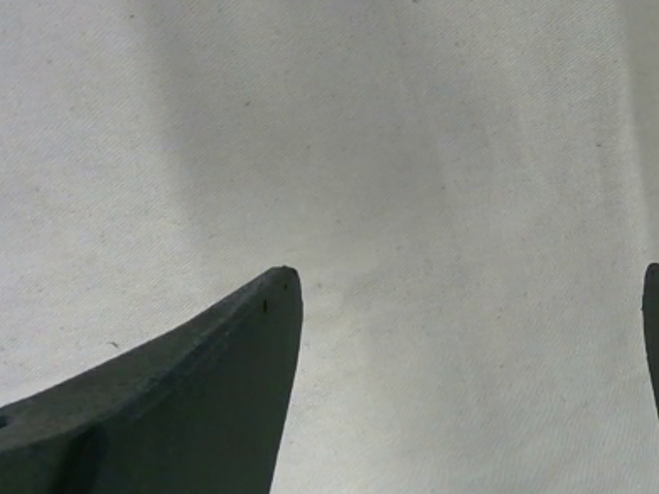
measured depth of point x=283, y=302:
14.0 cm
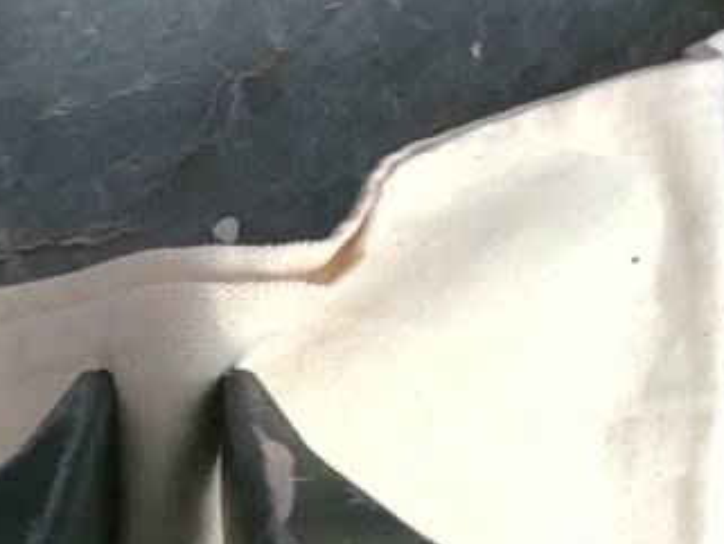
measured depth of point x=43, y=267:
20.3 cm
